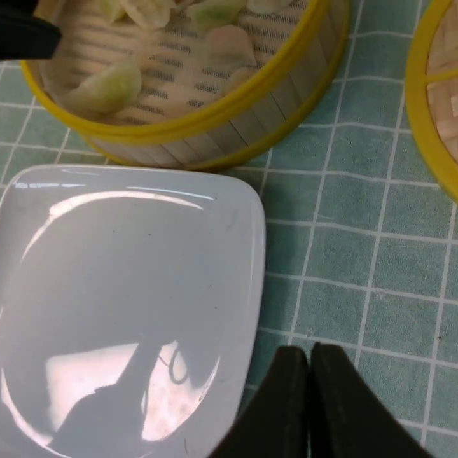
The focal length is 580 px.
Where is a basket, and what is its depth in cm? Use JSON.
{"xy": [194, 129], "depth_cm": 39.6}
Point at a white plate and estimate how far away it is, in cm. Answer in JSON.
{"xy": [101, 361], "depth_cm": 42.8}
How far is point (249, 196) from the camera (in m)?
0.409
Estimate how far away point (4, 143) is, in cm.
52.2
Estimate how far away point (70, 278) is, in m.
0.456
